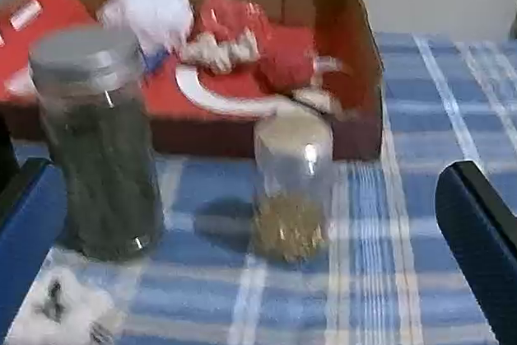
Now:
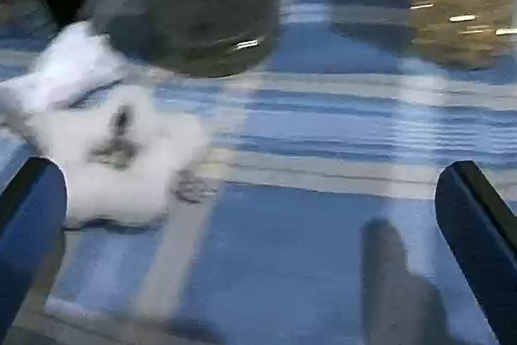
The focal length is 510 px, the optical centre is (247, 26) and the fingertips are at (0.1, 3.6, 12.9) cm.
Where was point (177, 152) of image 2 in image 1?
[92, 313]
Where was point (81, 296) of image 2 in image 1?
out of view
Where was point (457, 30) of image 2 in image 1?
[283, 240]
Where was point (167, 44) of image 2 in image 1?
[83, 239]
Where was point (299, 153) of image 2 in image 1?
[169, 316]
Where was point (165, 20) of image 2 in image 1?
[81, 223]
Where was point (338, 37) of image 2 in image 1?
[201, 239]
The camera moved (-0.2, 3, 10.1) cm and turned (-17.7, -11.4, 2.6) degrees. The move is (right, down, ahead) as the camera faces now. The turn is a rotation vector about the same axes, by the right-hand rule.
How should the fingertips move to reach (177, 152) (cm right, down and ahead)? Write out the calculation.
In image 1: (92, 313)
Lens distortion: too large to triangulate
Depth ≈ 15.6 cm
Right of the camera ≈ -2.2 cm
Down from the camera ≈ 4.0 cm
Offset = (right, down, depth) − fingertips = (-2.2, 4.0, 15.6) − (0.1, 3.6, 12.9) = (-2.3, 0.4, 2.7) cm
Would closing now pinch that exact spot? no
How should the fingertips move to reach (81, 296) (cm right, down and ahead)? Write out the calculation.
In image 1: out of view, so can't triangulate
Depth ≈ 13.0 cm
Right of the camera ≈ -4.9 cm
Down from the camera ≈ 8.0 cm
Offset = (right, down, depth) − fingertips = (-4.9, 8.0, 13.0) − (0.1, 3.6, 12.9) = (-5.0, 4.4, 0.1) cm
Would closing now pinch that exact spot? no
